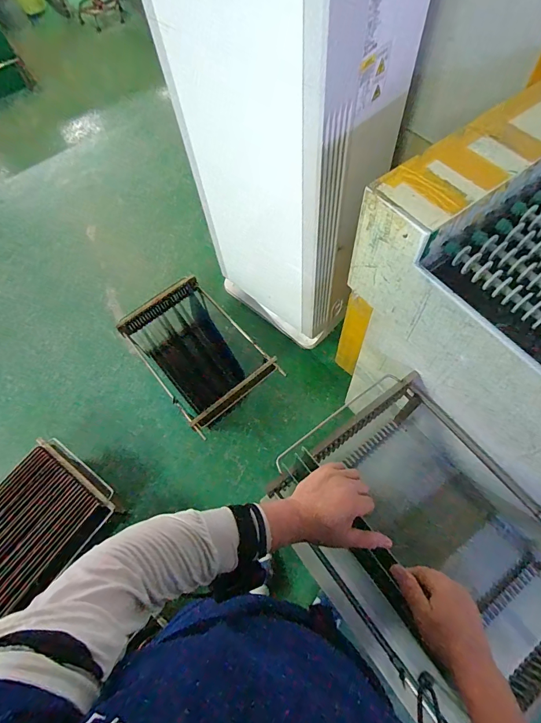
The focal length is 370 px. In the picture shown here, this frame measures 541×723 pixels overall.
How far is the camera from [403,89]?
926 millimetres

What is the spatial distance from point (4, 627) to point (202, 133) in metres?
1.278

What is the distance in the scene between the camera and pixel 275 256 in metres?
1.598

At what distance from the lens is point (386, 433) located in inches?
39.73

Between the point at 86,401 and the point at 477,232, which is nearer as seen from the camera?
the point at 477,232

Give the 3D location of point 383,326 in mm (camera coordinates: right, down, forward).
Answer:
(261, -80, 842)

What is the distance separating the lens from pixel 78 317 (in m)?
1.973

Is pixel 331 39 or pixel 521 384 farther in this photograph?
pixel 331 39

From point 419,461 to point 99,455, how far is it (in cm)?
135.9

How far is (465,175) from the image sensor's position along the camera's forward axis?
0.631 meters

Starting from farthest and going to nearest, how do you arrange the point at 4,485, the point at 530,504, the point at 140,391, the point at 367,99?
the point at 140,391, the point at 4,485, the point at 367,99, the point at 530,504

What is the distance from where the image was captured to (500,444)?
0.742m

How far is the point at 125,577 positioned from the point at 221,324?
4.933 feet

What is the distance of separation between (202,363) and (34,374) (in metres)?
0.841

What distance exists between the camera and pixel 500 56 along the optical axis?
0.882m

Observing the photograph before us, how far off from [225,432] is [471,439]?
103.7 centimetres

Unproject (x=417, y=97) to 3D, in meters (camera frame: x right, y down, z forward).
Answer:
(0.428, -0.767, 1.075)

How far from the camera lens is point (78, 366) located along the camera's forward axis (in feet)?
6.115

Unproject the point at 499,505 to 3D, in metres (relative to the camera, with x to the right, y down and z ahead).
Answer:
(0.568, 0.357, 0.898)

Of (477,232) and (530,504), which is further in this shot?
(530,504)

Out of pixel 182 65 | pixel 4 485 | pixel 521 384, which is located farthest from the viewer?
pixel 4 485

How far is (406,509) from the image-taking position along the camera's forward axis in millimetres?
959

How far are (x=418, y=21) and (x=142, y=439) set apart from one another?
1649mm
